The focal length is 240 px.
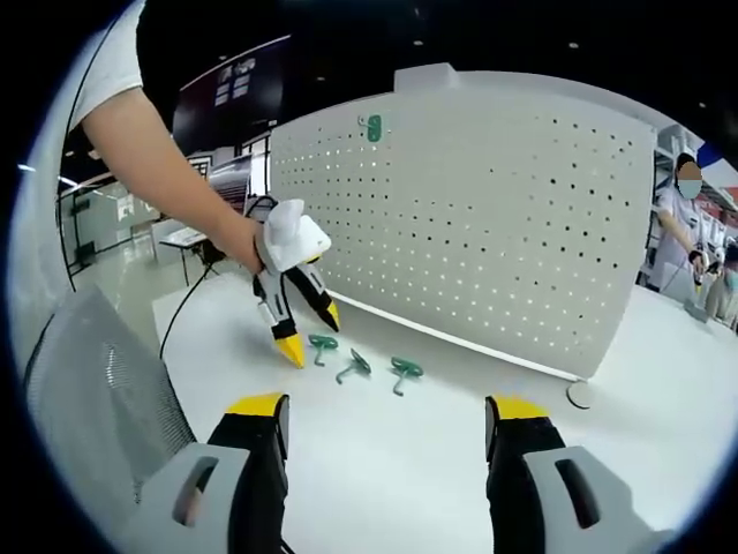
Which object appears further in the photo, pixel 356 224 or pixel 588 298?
pixel 356 224

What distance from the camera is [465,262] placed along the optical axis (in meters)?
0.317

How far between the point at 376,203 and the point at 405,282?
132 millimetres

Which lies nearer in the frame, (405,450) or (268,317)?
(405,450)

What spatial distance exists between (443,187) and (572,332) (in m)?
0.265

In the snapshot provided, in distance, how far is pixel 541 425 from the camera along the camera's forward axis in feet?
0.230

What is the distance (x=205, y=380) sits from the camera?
0.249 metres

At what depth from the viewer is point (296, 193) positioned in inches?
18.53

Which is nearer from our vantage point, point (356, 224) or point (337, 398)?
point (337, 398)

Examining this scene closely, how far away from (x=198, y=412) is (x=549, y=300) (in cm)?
45.8

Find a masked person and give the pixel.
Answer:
(680, 231)

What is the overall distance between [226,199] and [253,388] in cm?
79.2

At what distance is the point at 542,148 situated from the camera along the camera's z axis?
20.7 centimetres

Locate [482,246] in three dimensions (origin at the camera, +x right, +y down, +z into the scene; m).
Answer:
(0.130, -0.049, 0.296)

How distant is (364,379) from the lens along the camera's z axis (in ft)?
0.957

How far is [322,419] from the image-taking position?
229 mm

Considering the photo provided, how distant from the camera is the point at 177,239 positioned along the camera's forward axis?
590 mm

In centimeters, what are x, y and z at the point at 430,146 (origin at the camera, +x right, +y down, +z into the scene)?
(6.5, -18.6, 28.7)
